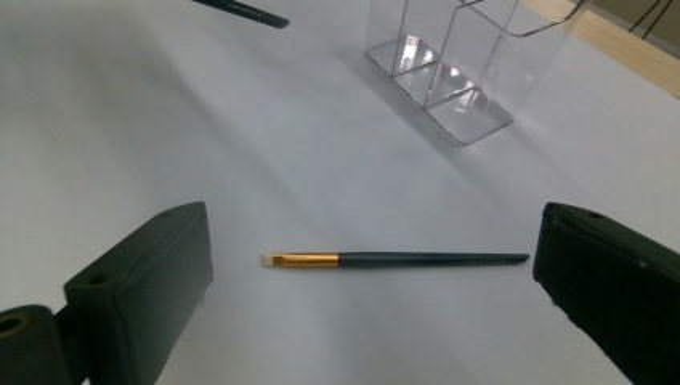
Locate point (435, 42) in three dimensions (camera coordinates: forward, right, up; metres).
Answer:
(0.223, 0.061, 0.096)

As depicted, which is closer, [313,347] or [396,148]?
[313,347]

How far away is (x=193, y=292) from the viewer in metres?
0.082

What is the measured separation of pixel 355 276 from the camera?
18.9cm

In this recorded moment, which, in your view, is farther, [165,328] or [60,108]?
[60,108]

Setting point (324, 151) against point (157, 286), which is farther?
point (324, 151)

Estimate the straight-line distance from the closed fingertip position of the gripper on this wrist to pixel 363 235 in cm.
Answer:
9.3

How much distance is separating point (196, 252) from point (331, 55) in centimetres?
25.3

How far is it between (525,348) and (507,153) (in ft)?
0.429

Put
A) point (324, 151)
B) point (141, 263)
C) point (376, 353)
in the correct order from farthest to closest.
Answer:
1. point (324, 151)
2. point (376, 353)
3. point (141, 263)

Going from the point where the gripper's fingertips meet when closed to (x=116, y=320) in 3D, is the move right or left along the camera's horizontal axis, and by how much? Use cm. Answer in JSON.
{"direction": "left", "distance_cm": 4.6}

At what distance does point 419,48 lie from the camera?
23.8 cm

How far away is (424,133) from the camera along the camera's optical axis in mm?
252

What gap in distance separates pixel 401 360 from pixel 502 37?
0.561ft

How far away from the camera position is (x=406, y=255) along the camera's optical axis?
192 millimetres

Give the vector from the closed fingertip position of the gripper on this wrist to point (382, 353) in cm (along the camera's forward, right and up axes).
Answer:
(5.5, 1.2, -7.2)

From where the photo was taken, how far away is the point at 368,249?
199 mm

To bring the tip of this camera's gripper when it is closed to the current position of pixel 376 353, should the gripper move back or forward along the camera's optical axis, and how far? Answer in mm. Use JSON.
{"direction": "forward", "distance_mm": 55}

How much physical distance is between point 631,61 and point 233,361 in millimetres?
445

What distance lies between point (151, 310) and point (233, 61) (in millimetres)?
261

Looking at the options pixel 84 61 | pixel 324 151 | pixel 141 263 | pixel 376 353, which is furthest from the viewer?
pixel 84 61

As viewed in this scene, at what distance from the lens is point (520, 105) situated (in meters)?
0.244

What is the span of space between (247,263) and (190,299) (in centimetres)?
11.2

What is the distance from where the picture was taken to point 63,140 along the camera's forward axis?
0.762 ft

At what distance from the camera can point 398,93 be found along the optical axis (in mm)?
275

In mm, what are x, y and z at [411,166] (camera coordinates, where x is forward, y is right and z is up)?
(234, 48, 17)

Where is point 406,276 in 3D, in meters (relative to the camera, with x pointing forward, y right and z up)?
(0.190, 0.037, -0.047)
